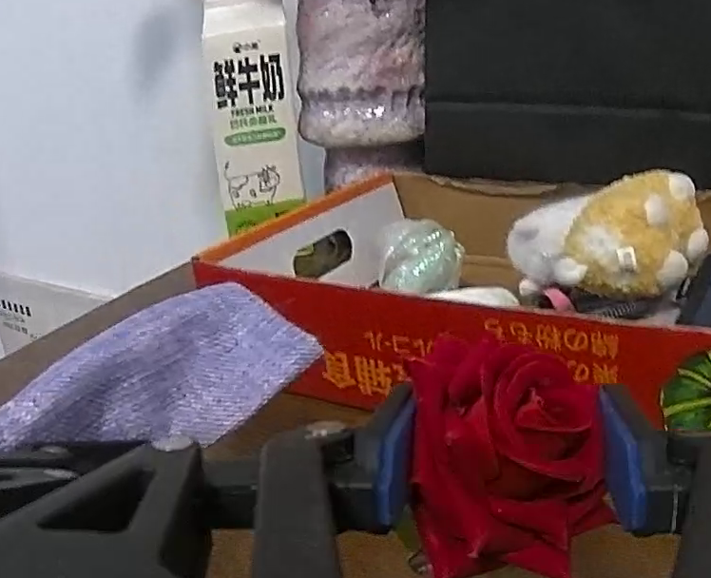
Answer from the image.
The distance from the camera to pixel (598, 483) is 12.5 centimeters.
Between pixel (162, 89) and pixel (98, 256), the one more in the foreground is pixel (162, 89).
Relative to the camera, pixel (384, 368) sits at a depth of 34.3 centimeters.
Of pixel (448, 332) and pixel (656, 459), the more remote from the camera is pixel (448, 332).
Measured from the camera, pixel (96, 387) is 20.8 centimeters away.
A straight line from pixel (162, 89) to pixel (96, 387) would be 71.1 centimeters long.
